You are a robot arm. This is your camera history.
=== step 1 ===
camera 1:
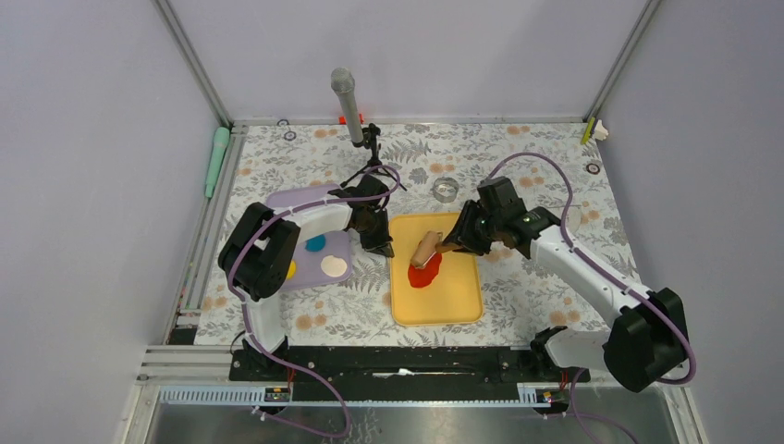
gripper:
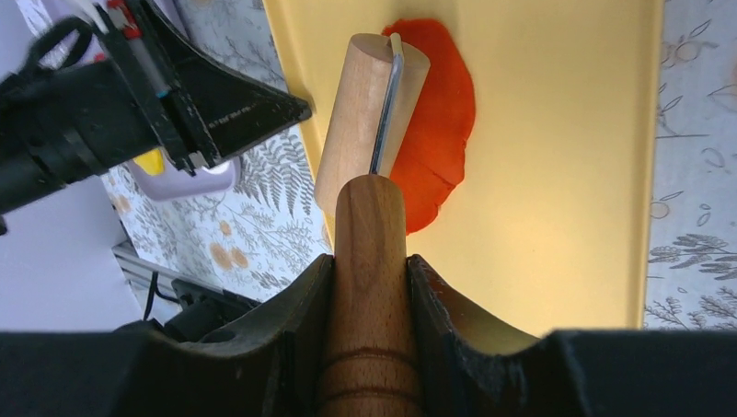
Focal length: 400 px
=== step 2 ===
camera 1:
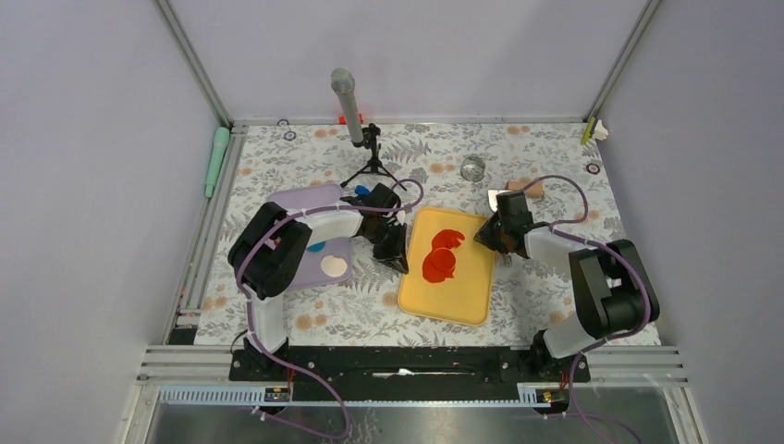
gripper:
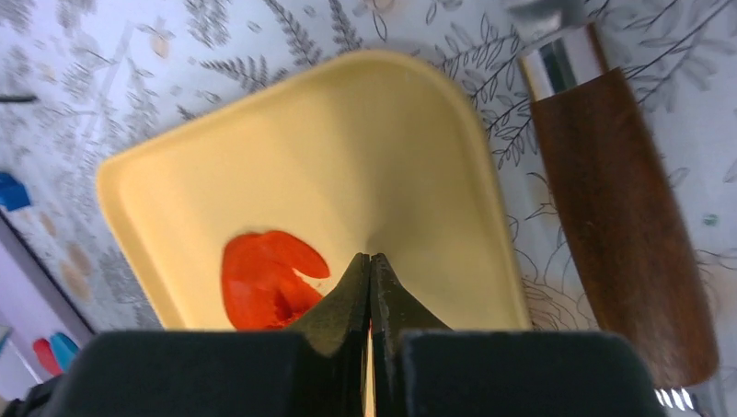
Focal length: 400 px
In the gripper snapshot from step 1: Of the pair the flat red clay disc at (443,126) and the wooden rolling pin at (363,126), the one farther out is the flat red clay disc.
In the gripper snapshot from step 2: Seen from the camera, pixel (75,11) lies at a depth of 0.192 meters.
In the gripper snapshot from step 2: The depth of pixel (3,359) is 0.590 meters.
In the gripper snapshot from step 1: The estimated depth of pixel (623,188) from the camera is 0.203 meters.
